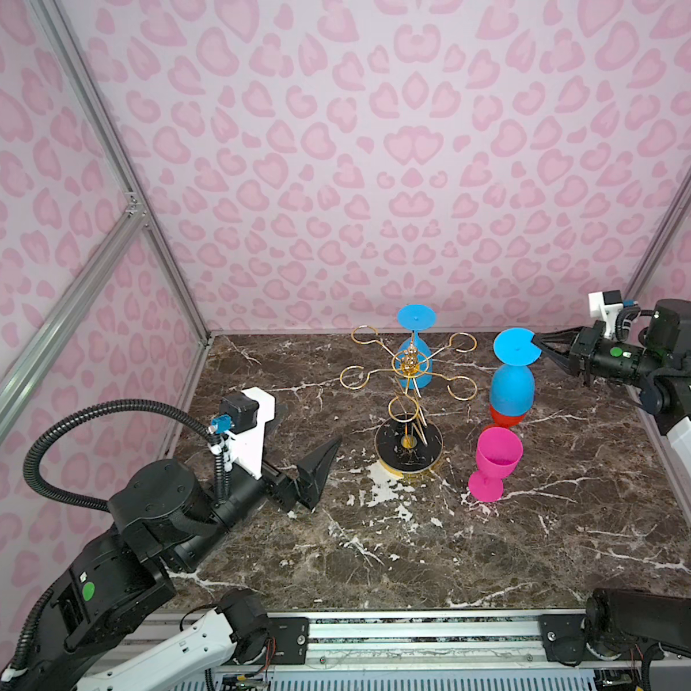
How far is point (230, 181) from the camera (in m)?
0.933
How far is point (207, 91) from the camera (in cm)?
81.2
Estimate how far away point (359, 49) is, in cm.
76.7
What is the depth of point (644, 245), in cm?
106.3
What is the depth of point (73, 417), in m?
0.330
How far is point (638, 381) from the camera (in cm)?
59.7
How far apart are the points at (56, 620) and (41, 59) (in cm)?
84.2
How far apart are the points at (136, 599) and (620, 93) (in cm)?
107.9
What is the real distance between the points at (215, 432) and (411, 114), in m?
0.740
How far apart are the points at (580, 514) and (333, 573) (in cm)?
51.6
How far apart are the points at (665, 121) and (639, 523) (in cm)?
80.4
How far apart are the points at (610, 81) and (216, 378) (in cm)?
108.2
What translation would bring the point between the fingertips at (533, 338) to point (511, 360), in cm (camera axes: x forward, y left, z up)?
-0.9, 3.9, -3.5
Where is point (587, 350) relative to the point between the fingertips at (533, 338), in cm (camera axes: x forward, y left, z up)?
-9.7, -4.2, -2.3
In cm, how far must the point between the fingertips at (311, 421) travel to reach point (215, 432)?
15.4
